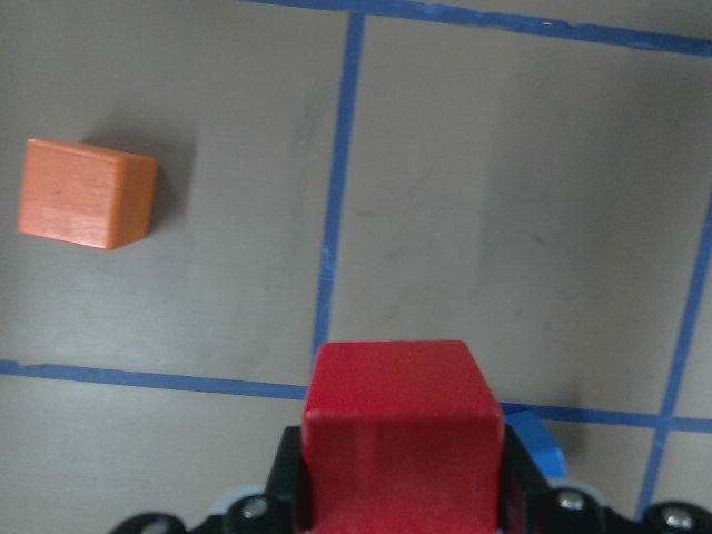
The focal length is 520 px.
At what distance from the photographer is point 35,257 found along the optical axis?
316mm

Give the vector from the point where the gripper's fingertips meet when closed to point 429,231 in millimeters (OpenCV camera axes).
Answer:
(33, -79, 160)

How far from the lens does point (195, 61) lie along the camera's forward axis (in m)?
0.298

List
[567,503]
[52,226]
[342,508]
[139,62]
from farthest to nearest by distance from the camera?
[139,62] → [52,226] → [342,508] → [567,503]

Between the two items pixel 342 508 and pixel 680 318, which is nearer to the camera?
pixel 342 508

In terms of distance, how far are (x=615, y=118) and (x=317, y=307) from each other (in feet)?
0.705

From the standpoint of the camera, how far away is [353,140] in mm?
309

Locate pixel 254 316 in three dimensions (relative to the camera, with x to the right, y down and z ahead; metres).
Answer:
(-0.066, 0.031, 0.327)

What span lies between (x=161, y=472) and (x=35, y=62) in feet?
0.868

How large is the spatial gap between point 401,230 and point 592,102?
0.137 meters

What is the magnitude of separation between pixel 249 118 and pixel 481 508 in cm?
24.7

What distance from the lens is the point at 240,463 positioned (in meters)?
0.345

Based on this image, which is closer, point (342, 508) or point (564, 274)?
point (342, 508)

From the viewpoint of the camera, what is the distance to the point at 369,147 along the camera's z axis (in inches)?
12.20

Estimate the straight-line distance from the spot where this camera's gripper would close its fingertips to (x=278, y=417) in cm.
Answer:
19.5

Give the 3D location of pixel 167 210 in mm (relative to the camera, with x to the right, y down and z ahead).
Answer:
(-115, -34, 313)

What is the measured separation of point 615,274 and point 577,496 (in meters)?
0.252

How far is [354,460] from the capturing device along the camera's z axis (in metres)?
0.131

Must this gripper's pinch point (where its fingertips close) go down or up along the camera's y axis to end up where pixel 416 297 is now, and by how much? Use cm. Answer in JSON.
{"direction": "up", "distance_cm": 3.8}

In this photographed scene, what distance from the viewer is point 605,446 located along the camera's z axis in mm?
350

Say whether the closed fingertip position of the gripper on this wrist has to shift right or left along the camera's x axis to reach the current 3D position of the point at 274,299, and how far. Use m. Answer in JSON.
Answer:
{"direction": "left", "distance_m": 0.065}

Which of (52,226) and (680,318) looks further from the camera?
(680,318)

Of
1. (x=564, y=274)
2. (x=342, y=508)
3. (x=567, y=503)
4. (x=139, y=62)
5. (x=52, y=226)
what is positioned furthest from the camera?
(x=564, y=274)

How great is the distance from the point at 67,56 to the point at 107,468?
259 mm

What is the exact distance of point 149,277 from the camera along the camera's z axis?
0.320m

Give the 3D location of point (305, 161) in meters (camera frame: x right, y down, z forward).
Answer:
(-0.032, -0.063, 0.310)

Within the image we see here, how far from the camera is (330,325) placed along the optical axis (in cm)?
32.9
